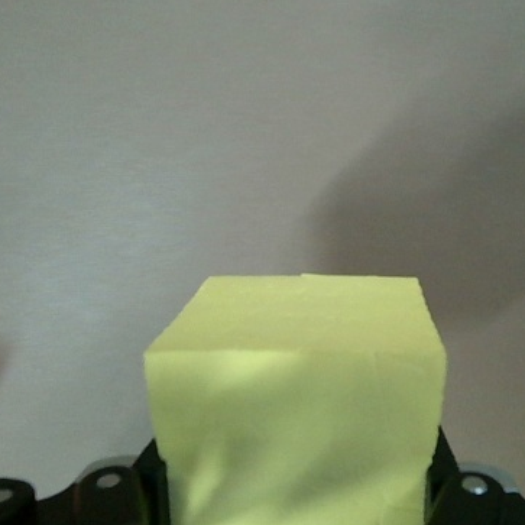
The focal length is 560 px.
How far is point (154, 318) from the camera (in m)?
0.239
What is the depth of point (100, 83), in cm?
21.6
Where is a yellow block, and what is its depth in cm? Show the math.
Pixel: (297, 386)
Opposite edges: (154, 425), (437, 425)
Apparent span = 437 - 154 = 283 px
Actual span ~ 6.0 cm
Depth = focal length * actual span / apparent span = 560 * 6.0 / 283 = 11.9 cm
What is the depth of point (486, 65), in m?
0.213
